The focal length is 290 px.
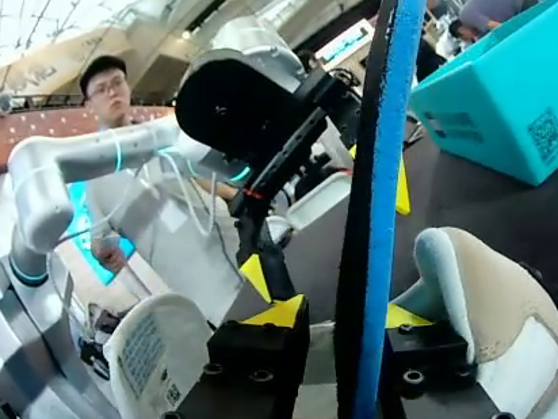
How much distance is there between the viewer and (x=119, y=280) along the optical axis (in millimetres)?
1941

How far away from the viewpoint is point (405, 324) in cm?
8.1

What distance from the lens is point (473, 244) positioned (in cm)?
7.6

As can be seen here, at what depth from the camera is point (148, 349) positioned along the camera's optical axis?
0.11 meters

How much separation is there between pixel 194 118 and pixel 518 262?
26.3cm

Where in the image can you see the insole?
[381,130]

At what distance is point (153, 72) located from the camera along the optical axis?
5224 millimetres

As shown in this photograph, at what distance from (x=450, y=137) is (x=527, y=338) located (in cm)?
42.0

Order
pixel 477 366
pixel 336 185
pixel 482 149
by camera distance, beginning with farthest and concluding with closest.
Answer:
pixel 336 185 → pixel 482 149 → pixel 477 366

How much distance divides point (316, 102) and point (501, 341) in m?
0.16

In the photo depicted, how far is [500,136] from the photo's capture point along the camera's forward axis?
21.4cm

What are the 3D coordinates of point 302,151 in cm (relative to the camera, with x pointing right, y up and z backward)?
(1.7, 4.2, -20.4)

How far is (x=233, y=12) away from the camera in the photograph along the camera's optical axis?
5217mm

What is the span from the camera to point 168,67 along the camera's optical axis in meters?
5.31

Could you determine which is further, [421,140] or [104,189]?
[104,189]

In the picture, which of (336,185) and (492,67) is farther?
(336,185)

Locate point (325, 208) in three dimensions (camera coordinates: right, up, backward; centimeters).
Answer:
(23.8, 0.7, -144.8)

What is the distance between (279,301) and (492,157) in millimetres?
300
